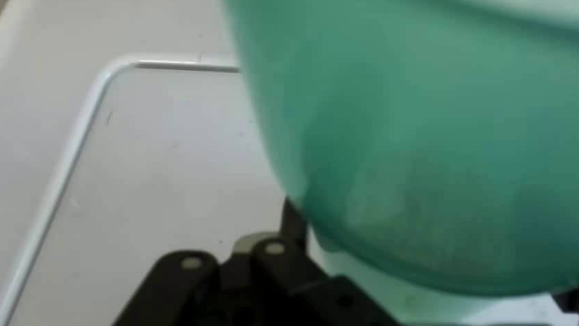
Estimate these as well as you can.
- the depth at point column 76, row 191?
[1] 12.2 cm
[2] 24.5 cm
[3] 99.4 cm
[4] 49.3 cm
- 2
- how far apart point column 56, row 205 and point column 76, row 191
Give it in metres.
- 0.011 m
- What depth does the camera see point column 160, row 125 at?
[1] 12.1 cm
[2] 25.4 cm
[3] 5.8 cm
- 2
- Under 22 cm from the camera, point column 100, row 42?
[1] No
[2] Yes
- 1
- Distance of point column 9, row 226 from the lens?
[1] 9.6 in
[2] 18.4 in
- 1
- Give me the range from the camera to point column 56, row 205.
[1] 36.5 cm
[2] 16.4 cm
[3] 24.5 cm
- 3
